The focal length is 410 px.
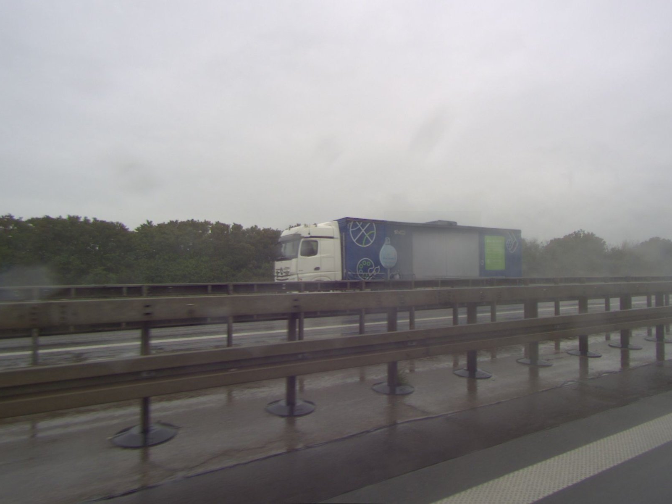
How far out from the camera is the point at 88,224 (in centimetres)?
2378

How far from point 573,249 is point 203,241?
150 feet

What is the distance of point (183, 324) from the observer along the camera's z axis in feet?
11.6

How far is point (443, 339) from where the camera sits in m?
4.73

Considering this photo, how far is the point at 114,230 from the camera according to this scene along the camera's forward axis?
83.5 feet

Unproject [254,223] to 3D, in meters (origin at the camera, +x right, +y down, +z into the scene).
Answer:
(-6.05, -2.05, 30.60)

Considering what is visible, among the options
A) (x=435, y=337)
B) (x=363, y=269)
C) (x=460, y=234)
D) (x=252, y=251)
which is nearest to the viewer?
(x=435, y=337)

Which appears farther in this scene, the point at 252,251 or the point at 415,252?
the point at 252,251

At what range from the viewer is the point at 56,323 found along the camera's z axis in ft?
9.95

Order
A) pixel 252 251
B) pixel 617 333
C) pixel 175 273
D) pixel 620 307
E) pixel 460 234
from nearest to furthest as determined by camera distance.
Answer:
1. pixel 620 307
2. pixel 617 333
3. pixel 460 234
4. pixel 175 273
5. pixel 252 251

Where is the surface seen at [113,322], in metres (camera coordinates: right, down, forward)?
(-1.75, 0.53, 3.25)

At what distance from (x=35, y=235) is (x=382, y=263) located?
18817 mm

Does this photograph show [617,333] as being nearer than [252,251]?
Yes

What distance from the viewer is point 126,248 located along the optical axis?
994 inches

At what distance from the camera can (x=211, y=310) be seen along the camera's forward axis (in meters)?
3.60

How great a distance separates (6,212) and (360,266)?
2008 centimetres

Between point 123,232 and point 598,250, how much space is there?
5543 cm

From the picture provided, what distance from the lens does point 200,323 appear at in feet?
11.6

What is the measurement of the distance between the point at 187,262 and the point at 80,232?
237 inches

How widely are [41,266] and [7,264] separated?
5.86ft

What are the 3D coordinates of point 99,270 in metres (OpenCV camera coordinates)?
(-13.11, 0.98, 22.98)

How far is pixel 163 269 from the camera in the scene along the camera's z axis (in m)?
25.8

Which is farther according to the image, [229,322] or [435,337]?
[435,337]
